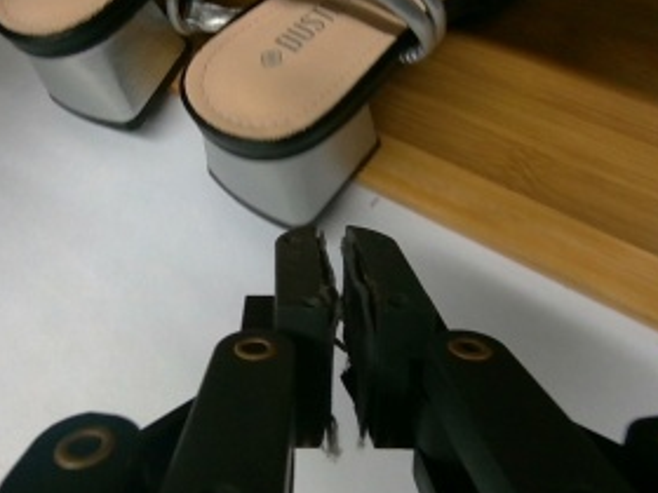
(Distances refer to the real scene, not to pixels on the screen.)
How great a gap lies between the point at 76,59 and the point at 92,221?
2.63 inches

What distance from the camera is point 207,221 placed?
0.204 metres

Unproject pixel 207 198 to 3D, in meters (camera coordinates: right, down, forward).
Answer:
(-0.050, -0.020, 0.208)

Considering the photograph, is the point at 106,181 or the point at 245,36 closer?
the point at 245,36

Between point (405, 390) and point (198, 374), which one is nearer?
point (405, 390)

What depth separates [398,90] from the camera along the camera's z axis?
0.695 ft

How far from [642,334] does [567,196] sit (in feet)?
0.171

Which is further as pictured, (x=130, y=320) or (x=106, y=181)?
(x=106, y=181)

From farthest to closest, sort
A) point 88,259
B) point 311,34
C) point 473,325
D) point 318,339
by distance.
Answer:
point 88,259, point 473,325, point 311,34, point 318,339

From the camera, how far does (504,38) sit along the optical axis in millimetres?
216

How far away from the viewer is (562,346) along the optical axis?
178 millimetres

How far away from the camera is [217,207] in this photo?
206mm

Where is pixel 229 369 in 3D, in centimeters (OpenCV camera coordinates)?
(-1.3, 1.6, 6.6)

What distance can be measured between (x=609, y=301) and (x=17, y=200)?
238 mm

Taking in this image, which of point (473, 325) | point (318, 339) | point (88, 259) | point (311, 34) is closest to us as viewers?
point (318, 339)

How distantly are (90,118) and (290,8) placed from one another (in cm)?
11.0

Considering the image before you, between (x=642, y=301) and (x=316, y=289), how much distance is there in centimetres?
13.7

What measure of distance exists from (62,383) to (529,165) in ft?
0.638

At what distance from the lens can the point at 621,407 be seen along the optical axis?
170 millimetres

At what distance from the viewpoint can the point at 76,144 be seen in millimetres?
223

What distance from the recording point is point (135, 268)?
0.658 feet

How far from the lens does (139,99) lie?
8.21 inches

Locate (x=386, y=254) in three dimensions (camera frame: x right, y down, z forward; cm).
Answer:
(1.0, 0.1, 9.2)
